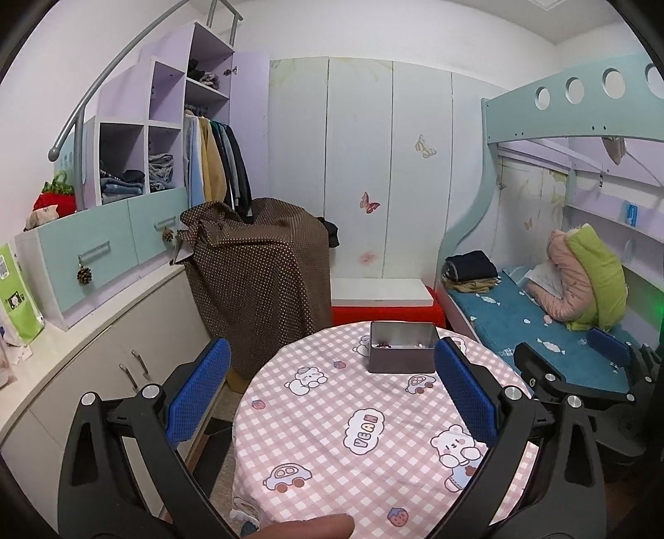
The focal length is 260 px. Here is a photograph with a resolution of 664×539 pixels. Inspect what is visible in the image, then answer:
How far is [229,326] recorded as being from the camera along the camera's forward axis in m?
1.028

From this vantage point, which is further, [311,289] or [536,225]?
[536,225]

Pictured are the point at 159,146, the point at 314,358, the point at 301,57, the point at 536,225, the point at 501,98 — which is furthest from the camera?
the point at 536,225

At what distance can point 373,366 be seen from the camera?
1.557ft

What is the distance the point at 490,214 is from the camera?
1476 mm

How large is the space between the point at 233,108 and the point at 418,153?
1172 mm

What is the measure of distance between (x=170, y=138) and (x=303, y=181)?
2.751ft

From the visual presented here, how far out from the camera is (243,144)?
4.424 ft

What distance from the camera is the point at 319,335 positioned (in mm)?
605

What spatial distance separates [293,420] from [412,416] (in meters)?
0.205

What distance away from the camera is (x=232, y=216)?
1.196 meters

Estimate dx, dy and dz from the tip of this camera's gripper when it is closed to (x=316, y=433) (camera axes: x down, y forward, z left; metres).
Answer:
(0.234, 0.215, 0.026)

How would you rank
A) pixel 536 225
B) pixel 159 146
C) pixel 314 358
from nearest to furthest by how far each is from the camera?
pixel 314 358 < pixel 159 146 < pixel 536 225

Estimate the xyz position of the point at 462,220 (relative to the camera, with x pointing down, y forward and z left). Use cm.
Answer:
(-30.4, 150.0, -85.1)

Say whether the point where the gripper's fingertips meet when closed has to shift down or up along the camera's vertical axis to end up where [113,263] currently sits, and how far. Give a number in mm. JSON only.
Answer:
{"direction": "up", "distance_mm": 45}

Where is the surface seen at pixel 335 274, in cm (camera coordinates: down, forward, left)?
(5.3, 170.6, -1.9)

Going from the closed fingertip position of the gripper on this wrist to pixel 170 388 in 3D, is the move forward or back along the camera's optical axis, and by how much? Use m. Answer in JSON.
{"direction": "back", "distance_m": 0.061}

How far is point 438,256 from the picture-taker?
1.613 m

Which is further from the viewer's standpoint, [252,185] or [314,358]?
[252,185]

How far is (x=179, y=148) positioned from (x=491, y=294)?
1832 millimetres

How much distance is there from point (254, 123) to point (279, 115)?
0.163 metres

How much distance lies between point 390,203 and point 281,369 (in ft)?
4.211

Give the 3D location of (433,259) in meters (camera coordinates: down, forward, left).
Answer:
(-0.047, 1.630, -0.677)

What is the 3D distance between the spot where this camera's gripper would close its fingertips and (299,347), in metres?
0.463

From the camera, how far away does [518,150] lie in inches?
49.56

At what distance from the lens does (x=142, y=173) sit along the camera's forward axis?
27.24 inches

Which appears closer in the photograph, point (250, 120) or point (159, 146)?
point (159, 146)
